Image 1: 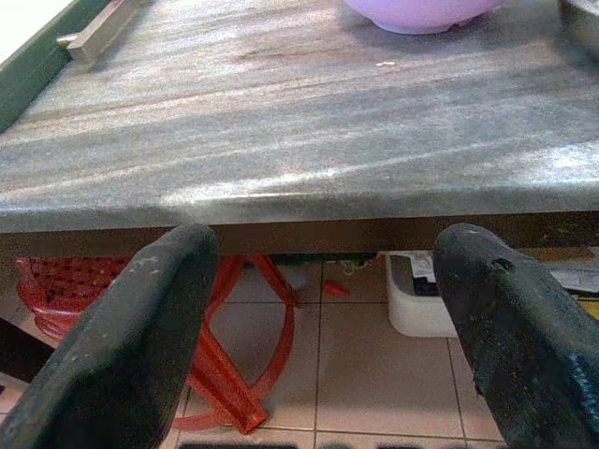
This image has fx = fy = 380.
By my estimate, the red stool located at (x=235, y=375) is 647 mm from the camera.
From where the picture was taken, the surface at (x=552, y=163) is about 150 mm away.
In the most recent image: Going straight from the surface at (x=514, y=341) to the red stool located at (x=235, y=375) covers 644 mm.
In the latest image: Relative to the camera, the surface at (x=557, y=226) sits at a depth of 161 mm.
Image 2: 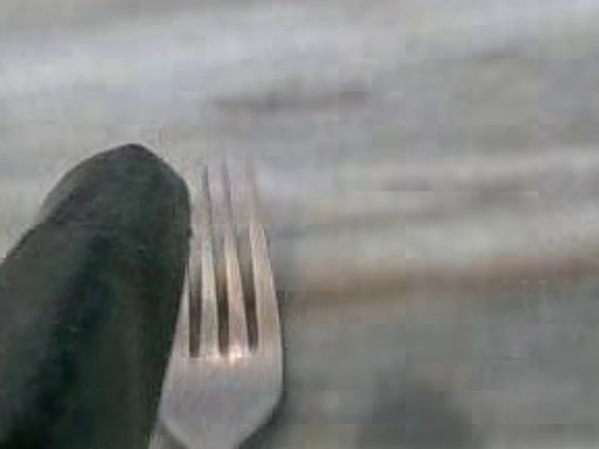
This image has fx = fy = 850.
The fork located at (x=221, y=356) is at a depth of 167 mm.
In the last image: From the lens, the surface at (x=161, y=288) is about 91 mm away.
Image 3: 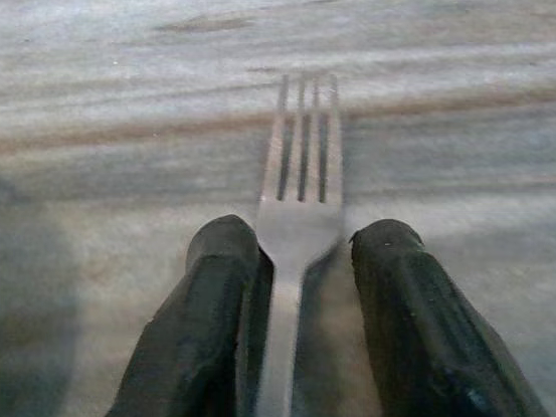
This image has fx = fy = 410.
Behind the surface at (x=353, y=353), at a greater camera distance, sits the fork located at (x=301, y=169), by 35 mm.
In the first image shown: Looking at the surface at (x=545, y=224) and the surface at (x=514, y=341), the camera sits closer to the surface at (x=514, y=341).
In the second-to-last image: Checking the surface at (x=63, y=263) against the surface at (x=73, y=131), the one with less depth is the surface at (x=63, y=263).
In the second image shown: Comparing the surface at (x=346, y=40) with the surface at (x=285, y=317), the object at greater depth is the surface at (x=346, y=40).
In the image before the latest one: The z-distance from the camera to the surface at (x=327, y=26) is 258 mm.
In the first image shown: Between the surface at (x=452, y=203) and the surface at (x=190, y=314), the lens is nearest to the surface at (x=190, y=314).
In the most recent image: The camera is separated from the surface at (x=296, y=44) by 163 mm.
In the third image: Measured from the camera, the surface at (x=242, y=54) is 161 mm away.
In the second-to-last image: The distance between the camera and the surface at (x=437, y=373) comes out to 157 mm.
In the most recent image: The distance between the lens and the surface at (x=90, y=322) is 94 mm.
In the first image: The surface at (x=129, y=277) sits 69 mm from the camera.
